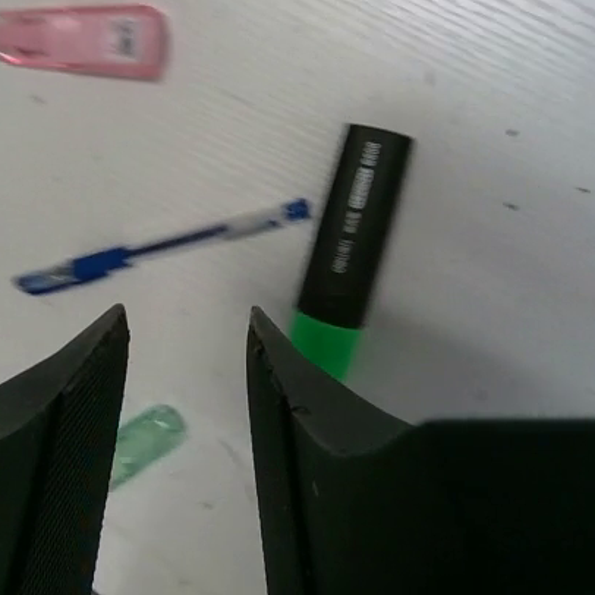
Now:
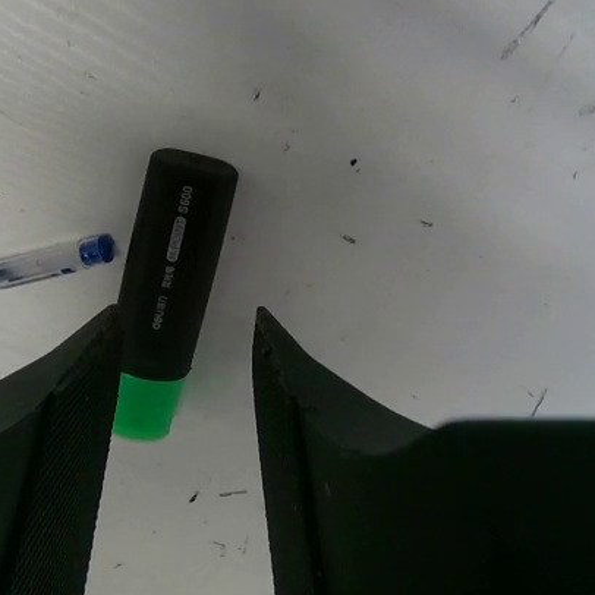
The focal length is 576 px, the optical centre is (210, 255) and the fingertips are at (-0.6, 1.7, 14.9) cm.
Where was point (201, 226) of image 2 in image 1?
[382, 181]
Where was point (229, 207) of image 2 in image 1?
[405, 166]
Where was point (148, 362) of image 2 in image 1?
[327, 304]
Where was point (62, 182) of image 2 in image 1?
[278, 154]
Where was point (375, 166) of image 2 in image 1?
[529, 136]
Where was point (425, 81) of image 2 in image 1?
[570, 61]
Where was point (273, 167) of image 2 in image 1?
[443, 139]
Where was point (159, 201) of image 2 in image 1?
[348, 164]
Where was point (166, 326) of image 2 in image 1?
[350, 269]
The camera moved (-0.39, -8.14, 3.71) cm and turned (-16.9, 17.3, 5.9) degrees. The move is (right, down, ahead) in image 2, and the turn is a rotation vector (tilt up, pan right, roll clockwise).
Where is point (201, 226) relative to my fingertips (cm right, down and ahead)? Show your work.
Match in image 1: (382, 181)
Lens distortion: small
With the camera's turn undone = (382, 181) rotated by (16.9, -17.3, -5.9) degrees = (191, -7)
Shift in y = -7 - 226 = -233 px
Pixels from centre = -7 - 255 = -262 px
Depth = (focal length * move down - pixels from centre * move ahead) / shift = (576 * (-8.14) - (-262) * 3.71) / (-233) = (-4688.64 - (-972.02)) / (-233) = -3716.62 / (-233) = 16.0 cm
Right of the camera = (x - centre x) * depth / focal length = (201 - 210) * 16.0 / 576 = -0.2 cm
Down from the camera = (y - centre y) * depth / focal length = (226 - 255) * 16.0 / 576 = -0.8 cm
Offset = (right, down, depth) - fingertips = (-0.2, -0.8, 16.0) - (-0.6, 1.7, 14.9) = (0.4, -2.5, 1.1) cm
Would closing now pinch that exact spot? no
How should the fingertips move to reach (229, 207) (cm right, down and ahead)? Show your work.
Match in image 1: (405, 166)
Lens distortion: small
With the camera's turn undone = (405, 166) rotated by (16.9, -17.3, -5.9) degrees = (213, -25)
Shift in y = -25 - 207 = -232 px
Pixels from centre = -25 - 255 = -280 px
Depth = (focal length * move down - pixels from centre * move ahead) / shift = (576 * (-8.14) - (-280) * 3.71) / (-232) = (-4688.64 - (-1038.8)) / (-232) = -3649.84 / (-232) = 15.7 cm
Right of the camera = (x - centre x) * depth / focal length = (229 - 210) * 15.7 / 576 = 0.5 cm
Down from the camera = (y - centre y) * depth / focal length = (207 - 255) * 15.7 / 576 = -1.3 cm
Offset = (right, down, depth) - fingertips = (0.5, -1.3, 15.7) - (-0.6, 1.7, 14.9) = (1.1, -3.0, 0.8) cm
Would closing now pinch that exact spot? no
